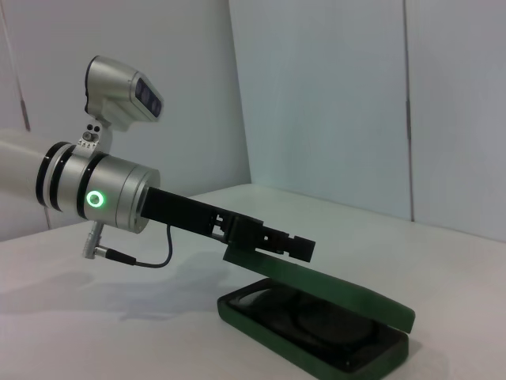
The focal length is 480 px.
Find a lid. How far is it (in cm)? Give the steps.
Pixel: (359, 300)
Edge pixels: (316, 296), (325, 274)
Size in pixels = √((325 − 316)² + (296 − 274)²) = 24 px
Actual size ≈ 1.8 cm
Depth = focal length × actual size ÷ size in pixels = 480 × 1.8 ÷ 24 = 36.0 cm
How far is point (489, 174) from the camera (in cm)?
53.6
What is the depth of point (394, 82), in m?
0.615
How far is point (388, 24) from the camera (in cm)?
60.4
